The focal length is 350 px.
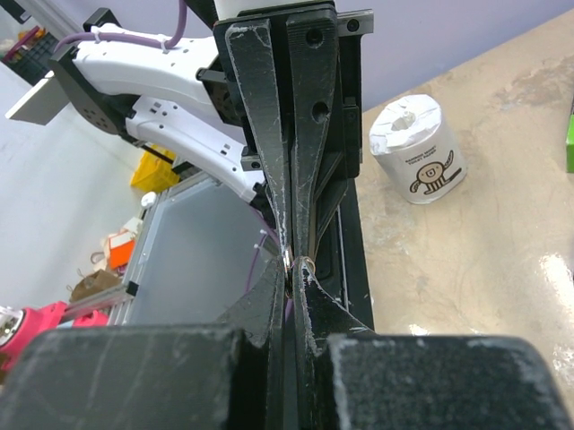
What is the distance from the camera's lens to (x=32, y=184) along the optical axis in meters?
2.243

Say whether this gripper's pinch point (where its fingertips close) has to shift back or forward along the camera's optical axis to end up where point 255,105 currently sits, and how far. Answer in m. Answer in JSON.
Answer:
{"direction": "forward", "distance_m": 0.023}

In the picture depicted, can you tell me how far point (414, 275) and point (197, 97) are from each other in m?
0.338

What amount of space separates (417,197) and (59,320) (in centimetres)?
89.5

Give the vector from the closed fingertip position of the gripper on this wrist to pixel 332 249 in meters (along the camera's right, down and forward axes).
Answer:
(0.061, 0.028, 0.405)

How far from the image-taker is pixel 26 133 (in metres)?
2.290

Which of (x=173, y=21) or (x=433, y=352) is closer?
(x=433, y=352)

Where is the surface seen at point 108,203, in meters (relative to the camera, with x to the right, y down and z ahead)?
(-1.457, -0.131, 2.745)

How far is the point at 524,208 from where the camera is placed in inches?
16.88

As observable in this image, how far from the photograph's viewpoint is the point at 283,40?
0.551 feet

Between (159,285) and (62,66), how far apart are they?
50.9cm

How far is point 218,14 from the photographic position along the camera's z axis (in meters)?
0.177

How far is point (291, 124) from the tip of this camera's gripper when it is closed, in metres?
0.071

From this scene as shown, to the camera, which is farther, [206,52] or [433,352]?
[206,52]

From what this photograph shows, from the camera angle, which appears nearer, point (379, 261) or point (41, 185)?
point (379, 261)

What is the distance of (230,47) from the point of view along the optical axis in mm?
165

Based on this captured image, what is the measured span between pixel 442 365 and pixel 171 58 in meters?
0.369

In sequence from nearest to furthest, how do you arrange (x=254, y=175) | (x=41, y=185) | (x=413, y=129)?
(x=413, y=129) < (x=254, y=175) < (x=41, y=185)

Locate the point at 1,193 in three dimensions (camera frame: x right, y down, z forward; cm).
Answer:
(-173.9, -16.3, 207.0)

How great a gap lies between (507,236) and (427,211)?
0.363 feet

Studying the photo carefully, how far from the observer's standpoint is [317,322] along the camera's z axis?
0.078 meters

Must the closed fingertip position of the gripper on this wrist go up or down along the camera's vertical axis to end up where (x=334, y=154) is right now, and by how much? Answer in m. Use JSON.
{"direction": "up", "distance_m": 0.056}

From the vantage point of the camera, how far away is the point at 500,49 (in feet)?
1.968

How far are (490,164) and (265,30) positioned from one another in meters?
0.438

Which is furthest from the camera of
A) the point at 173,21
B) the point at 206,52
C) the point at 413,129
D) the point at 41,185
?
the point at 41,185

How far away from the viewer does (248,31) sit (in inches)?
6.30

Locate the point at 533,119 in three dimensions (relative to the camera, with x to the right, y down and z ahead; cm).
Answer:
(33.6, -14.2, 49.0)
